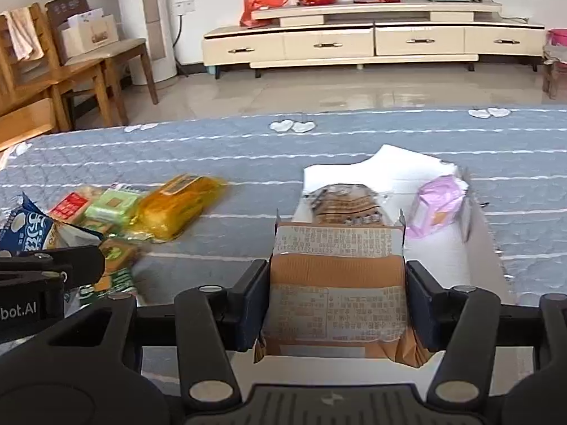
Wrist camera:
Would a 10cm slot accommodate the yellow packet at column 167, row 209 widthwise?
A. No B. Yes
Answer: B
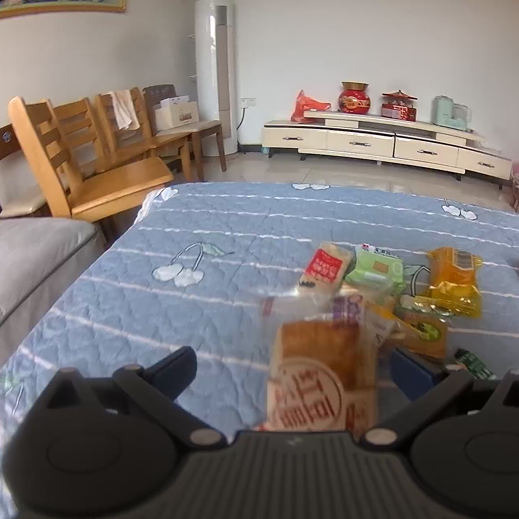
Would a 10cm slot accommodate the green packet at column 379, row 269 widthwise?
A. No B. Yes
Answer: B
